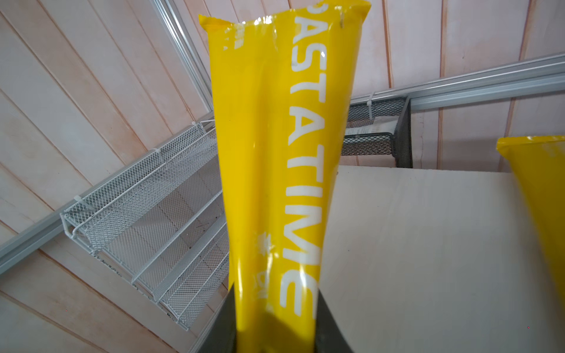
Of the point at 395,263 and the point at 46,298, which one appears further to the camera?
the point at 46,298

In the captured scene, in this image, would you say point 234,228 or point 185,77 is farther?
point 185,77

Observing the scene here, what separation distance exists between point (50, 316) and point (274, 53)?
577 mm

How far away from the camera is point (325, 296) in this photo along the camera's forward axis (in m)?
0.153

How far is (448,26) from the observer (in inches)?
10.37

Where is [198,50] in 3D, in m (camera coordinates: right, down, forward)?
(-0.182, -0.297, 0.512)

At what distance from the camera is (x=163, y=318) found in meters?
0.507

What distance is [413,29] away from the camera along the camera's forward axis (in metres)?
0.283

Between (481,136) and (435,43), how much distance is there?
0.501 ft

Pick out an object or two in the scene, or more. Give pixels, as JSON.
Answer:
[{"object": "yellow PASTATIME bag", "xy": [275, 168]}]

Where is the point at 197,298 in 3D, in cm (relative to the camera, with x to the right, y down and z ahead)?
(-15.9, 26.1, 43.8)

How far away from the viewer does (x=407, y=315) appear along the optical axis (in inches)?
4.92

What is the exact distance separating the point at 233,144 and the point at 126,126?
19.06 inches

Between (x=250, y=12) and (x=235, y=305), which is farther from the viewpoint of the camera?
(x=250, y=12)

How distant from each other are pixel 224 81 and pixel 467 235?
0.196 metres

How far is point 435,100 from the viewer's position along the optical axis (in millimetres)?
277

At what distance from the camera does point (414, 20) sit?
10.94 inches

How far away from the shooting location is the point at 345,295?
14.8 centimetres
